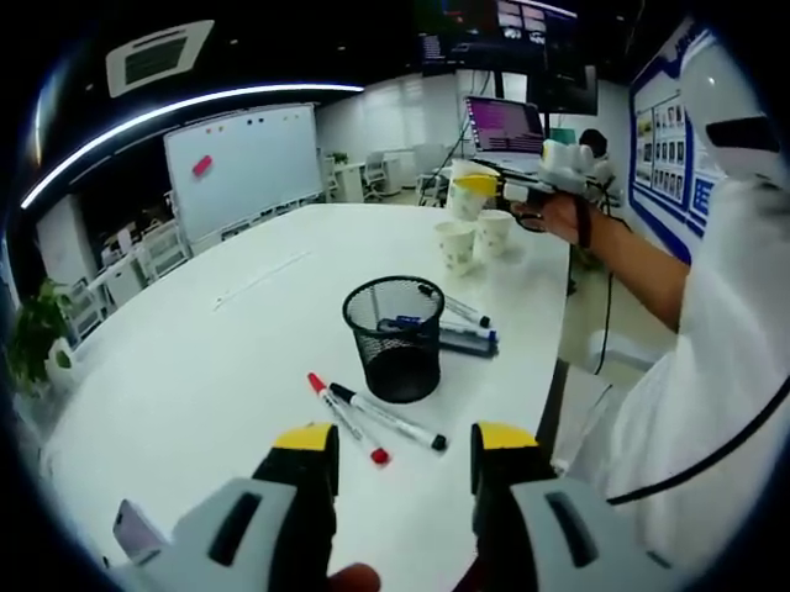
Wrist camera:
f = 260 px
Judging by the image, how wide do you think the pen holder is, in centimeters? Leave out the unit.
7.0
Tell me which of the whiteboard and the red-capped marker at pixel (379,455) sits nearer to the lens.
red-capped marker
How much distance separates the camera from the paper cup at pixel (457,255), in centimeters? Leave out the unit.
42.2
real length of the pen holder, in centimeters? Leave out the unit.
12.7
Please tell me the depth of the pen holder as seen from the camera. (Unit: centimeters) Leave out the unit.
21.3
